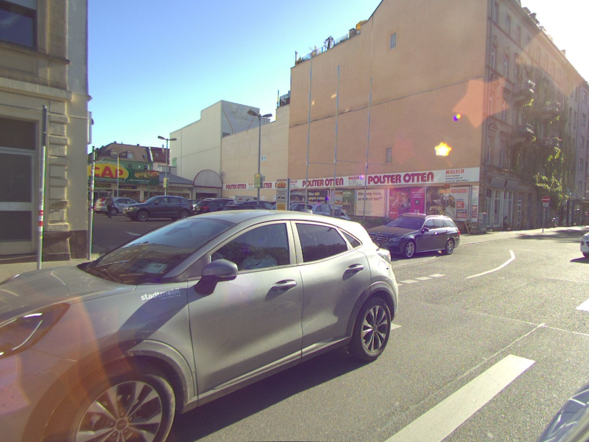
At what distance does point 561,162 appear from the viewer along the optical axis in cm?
4063

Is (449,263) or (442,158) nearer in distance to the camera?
(449,263)

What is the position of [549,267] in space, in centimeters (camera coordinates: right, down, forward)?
(719, 127, 1049)

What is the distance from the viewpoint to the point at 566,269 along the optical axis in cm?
999

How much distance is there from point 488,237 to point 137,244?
22.1 metres

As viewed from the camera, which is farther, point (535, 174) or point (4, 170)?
point (535, 174)

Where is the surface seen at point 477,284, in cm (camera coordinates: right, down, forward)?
(398, 132, 805)

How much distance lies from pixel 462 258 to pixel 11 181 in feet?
43.5

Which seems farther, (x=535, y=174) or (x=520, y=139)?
(x=535, y=174)

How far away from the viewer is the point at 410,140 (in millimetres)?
31741

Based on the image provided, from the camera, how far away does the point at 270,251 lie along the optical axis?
138 inches

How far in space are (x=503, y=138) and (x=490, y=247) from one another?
1679 cm

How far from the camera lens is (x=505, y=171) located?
97.6ft

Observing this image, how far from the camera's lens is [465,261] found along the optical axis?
11893mm

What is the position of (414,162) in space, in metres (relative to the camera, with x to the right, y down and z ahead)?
(10.25, -4.84, 31.35)

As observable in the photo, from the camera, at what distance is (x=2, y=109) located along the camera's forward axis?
27.1 feet

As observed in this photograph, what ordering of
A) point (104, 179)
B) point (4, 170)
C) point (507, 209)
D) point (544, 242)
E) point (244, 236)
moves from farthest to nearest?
point (104, 179) > point (507, 209) > point (544, 242) > point (4, 170) > point (244, 236)

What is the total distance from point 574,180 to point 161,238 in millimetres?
54290

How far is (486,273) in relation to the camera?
9470mm

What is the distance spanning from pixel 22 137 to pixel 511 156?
1299 inches

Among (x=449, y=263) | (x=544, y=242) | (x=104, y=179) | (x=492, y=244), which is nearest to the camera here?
(x=449, y=263)

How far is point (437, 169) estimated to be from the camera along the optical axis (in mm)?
29664

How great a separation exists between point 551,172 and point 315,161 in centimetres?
2435
